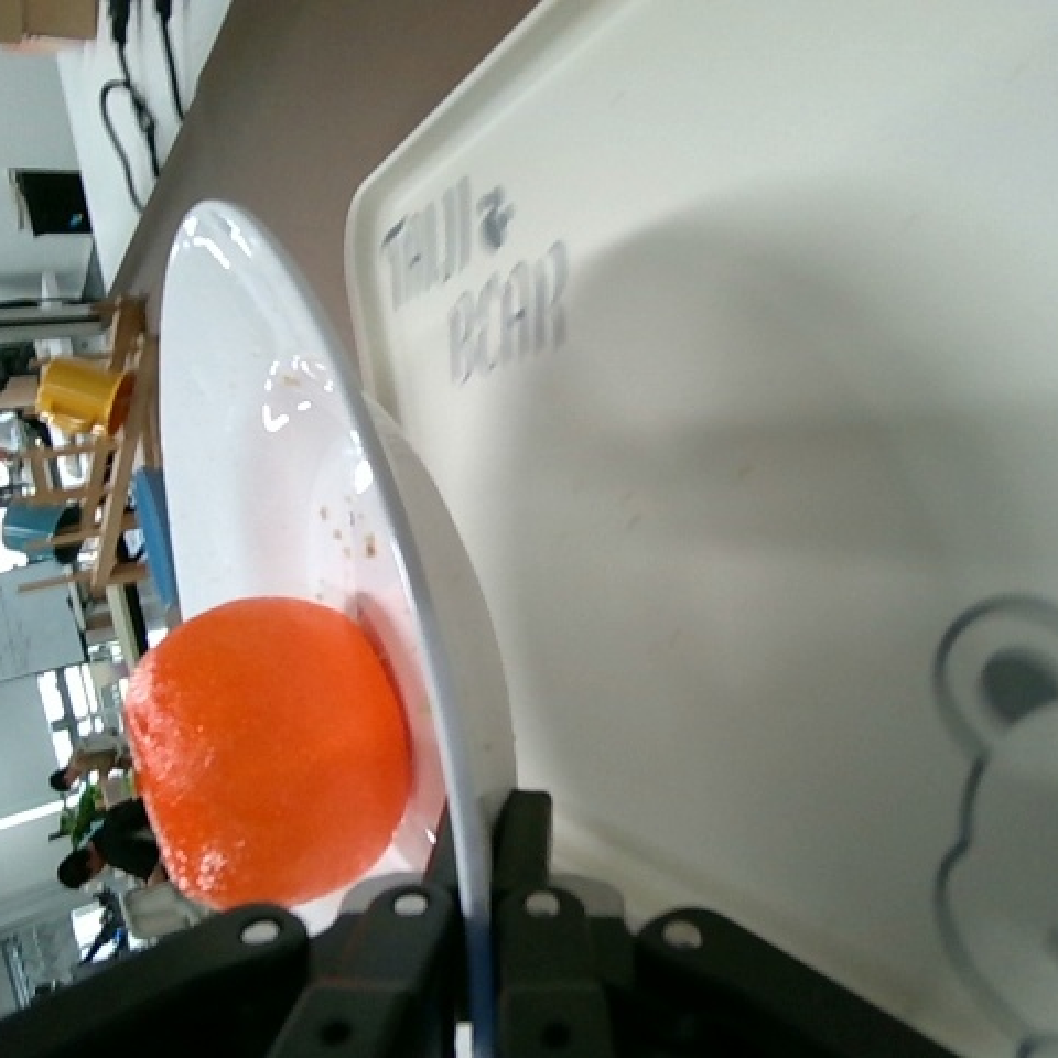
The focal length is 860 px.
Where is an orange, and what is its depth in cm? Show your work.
Location: (267, 721)
Edges: (222, 604), (319, 893)
Span in pixels = √((319 − 222)² + (893 − 604)²) = 305 px
Actual span ≈ 6.8 cm
Distance from the camera = focal length × actual span / span in pixels = 860 × 6.8 / 305 = 19.2 cm
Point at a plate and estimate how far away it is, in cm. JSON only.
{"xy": [300, 497], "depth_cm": 23.0}
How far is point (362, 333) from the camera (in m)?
0.36
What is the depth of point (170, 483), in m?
0.27
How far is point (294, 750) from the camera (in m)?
0.18
